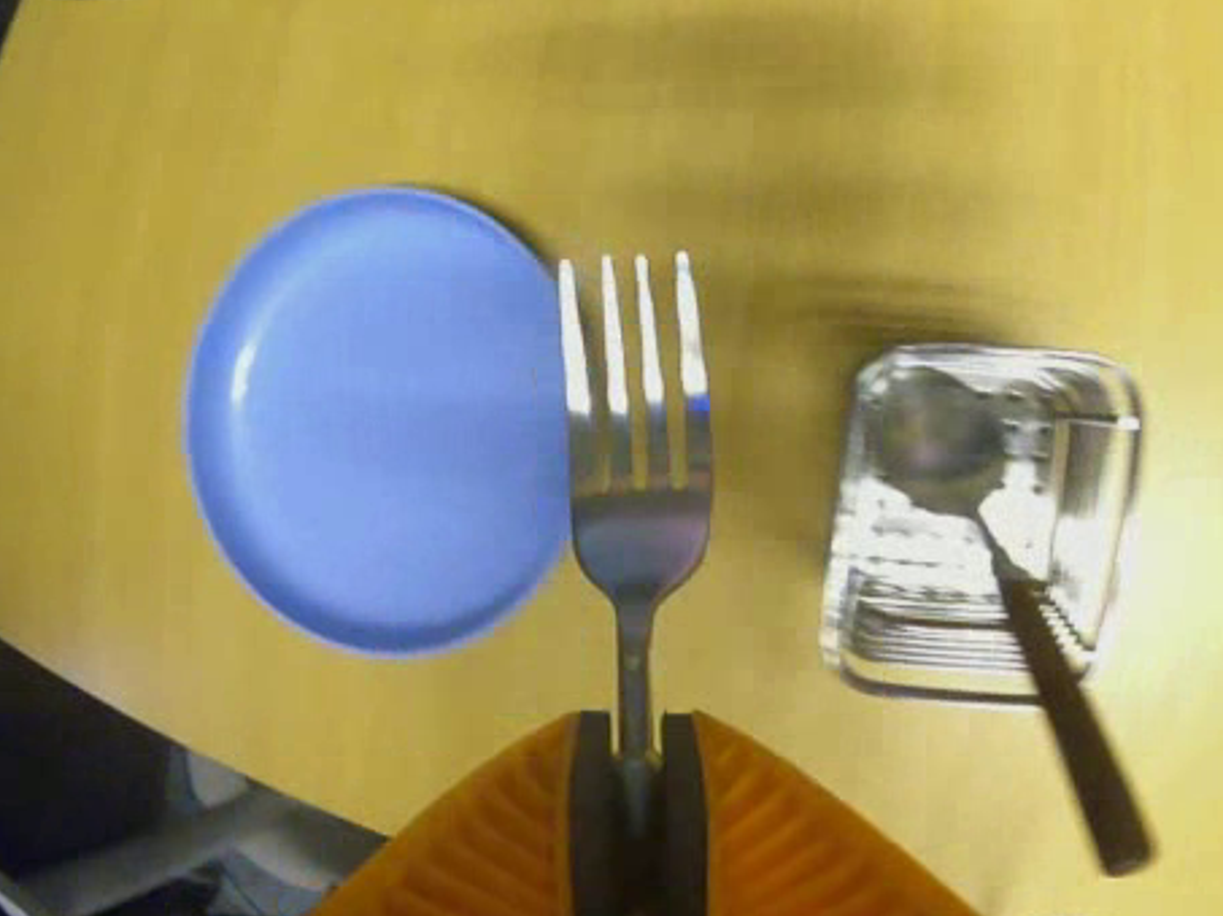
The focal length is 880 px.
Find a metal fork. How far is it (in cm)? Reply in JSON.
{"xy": [616, 512], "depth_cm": 15.9}
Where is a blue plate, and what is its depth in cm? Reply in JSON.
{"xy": [376, 355], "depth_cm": 37.3}
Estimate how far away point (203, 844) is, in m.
1.247
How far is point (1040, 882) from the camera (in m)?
0.284
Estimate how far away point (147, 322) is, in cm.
43.2
